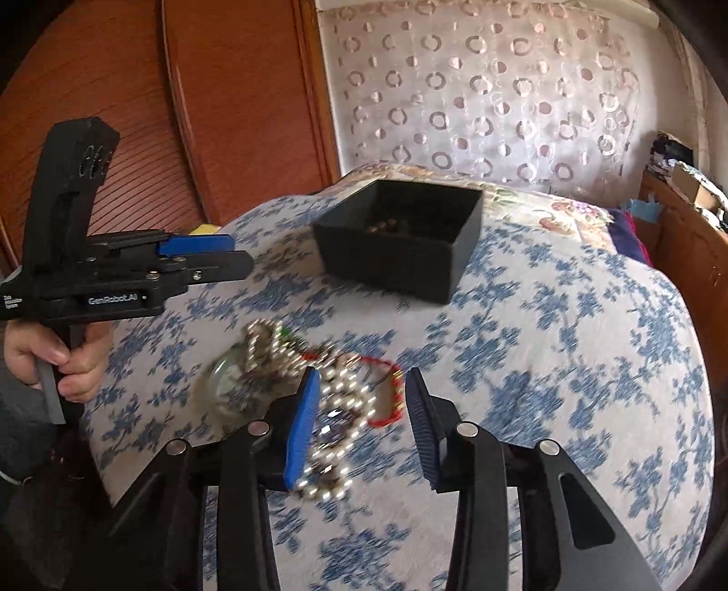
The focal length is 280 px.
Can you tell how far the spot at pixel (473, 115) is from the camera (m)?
1.52 metres
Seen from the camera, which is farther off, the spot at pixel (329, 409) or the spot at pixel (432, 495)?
the spot at pixel (329, 409)
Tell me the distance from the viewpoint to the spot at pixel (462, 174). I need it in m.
1.87 metres
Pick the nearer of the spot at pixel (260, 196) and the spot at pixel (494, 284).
the spot at pixel (494, 284)
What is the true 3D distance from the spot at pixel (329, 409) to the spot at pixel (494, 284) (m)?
0.18 metres
